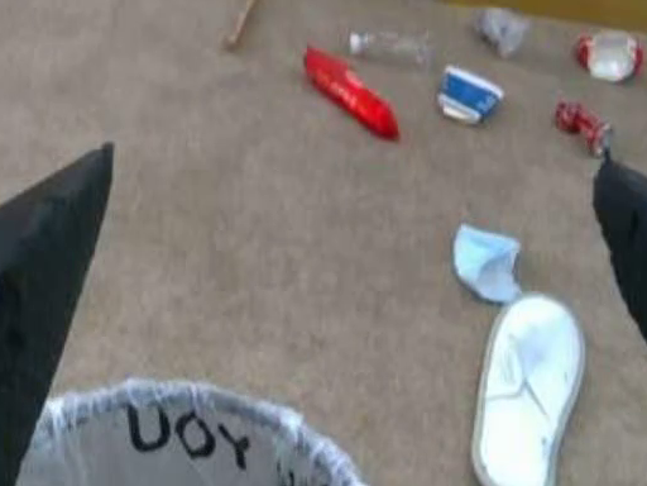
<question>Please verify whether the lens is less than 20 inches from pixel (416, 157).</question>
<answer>nope</answer>
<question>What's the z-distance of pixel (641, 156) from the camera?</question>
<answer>44.3 inches</answer>
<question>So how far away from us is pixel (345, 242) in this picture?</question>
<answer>33.9 inches</answer>
